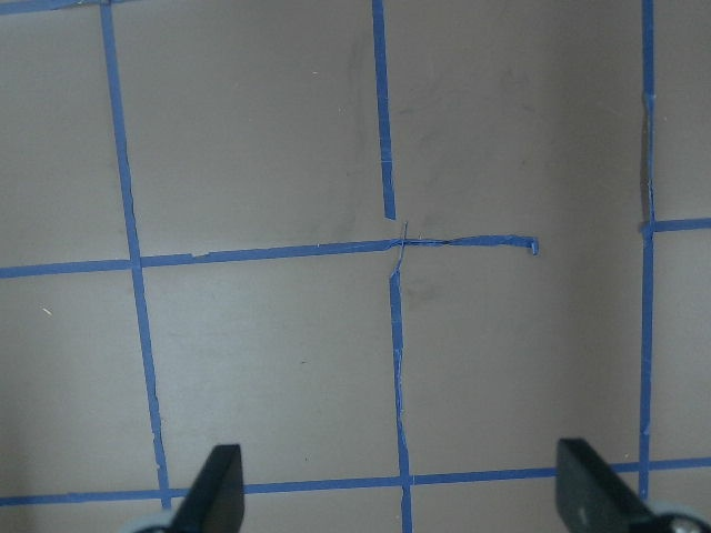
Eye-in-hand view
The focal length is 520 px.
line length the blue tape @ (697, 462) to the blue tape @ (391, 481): 0.305 metres
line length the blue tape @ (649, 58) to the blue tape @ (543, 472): 0.403 metres
